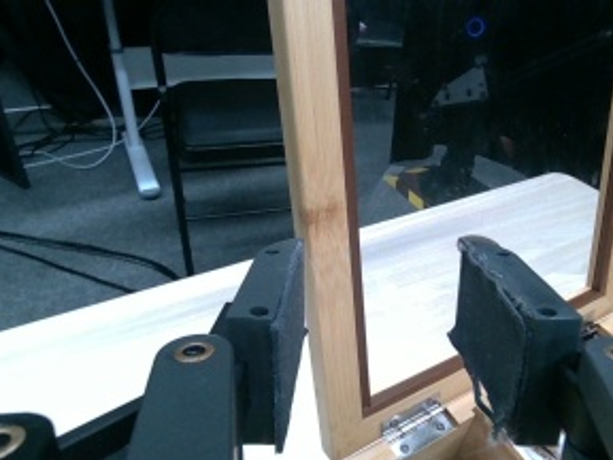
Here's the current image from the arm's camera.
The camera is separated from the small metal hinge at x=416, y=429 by 0.232 meters.
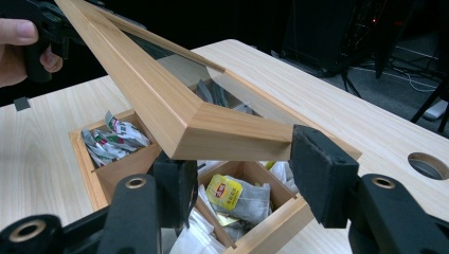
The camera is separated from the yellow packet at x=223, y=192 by 0.224 meters.
